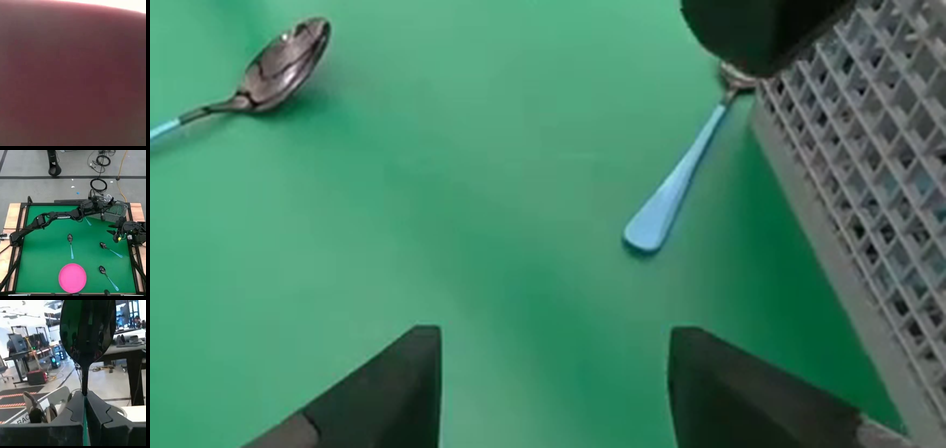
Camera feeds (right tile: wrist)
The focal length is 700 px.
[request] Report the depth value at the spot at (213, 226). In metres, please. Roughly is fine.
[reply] Roughly 0.32 metres.
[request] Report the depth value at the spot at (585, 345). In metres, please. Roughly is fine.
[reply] Roughly 0.29 metres.
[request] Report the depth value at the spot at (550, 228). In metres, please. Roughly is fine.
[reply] Roughly 0.32 metres.
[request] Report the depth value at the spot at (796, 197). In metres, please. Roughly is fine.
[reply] Roughly 0.33 metres.
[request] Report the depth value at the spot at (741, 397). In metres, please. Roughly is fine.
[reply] Roughly 0.08 metres.
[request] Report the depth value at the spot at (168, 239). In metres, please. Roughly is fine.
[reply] Roughly 0.31 metres.
